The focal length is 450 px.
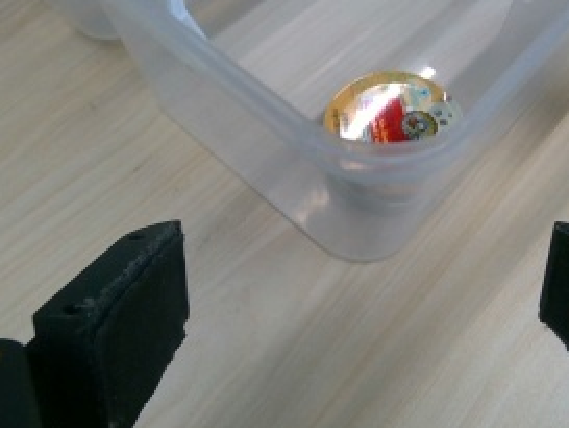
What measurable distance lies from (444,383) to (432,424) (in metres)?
0.018

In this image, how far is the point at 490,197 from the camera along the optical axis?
8.81 inches

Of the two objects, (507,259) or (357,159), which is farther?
(507,259)

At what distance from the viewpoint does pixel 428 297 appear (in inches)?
8.10

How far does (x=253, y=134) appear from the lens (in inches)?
9.50

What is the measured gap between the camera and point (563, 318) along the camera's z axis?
85 millimetres

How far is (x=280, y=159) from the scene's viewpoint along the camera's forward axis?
0.798 feet

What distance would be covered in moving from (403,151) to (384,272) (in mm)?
101

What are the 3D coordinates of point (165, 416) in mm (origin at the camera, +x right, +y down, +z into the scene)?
(-50, 86, 196)

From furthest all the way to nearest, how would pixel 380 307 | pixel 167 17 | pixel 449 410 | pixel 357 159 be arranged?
pixel 380 307 → pixel 449 410 → pixel 167 17 → pixel 357 159

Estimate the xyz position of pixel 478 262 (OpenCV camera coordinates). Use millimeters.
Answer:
(94, 23, 210)

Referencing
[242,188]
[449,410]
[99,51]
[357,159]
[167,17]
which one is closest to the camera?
[357,159]

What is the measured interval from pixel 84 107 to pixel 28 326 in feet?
0.406

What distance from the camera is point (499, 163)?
0.231 m

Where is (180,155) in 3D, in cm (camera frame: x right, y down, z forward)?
(-5.5, -3.1, 25.0)

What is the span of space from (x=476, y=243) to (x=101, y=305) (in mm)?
189

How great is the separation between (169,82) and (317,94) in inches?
3.27

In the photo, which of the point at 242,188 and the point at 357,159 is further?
the point at 242,188

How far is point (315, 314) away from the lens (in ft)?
0.682

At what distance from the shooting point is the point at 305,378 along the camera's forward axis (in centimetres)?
19.7

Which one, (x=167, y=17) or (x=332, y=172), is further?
(x=167, y=17)

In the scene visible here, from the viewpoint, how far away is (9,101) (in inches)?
10.84

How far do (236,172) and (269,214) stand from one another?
0.031m
